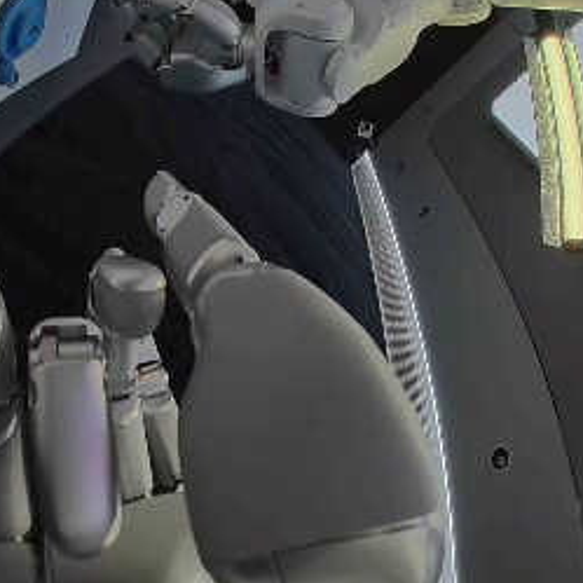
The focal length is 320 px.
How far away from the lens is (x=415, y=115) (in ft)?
8.644

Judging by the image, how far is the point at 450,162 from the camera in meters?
2.122

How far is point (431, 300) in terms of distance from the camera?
1.776 metres

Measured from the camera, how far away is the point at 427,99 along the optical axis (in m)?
2.623

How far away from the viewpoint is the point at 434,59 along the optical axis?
2.530m

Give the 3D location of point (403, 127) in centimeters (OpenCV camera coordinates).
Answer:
(104.3, -114.6, 267.3)

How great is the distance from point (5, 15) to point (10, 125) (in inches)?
6.75

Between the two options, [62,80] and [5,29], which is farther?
[62,80]

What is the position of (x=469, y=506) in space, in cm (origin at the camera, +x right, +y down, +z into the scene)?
(79.7, 69.7, 115.2)

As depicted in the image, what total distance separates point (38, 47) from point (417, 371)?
5.788 feet

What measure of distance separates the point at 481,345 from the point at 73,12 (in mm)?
1761

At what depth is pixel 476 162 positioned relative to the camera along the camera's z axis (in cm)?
195.9

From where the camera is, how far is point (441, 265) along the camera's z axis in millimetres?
1837

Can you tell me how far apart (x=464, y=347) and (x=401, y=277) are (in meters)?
0.582

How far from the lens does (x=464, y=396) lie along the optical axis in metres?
1.407

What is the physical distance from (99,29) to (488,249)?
1.910 meters

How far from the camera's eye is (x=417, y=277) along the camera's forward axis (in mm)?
1916

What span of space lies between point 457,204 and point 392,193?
584 mm

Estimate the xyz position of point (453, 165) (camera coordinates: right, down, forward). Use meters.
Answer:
(1.171, -0.701, 2.100)
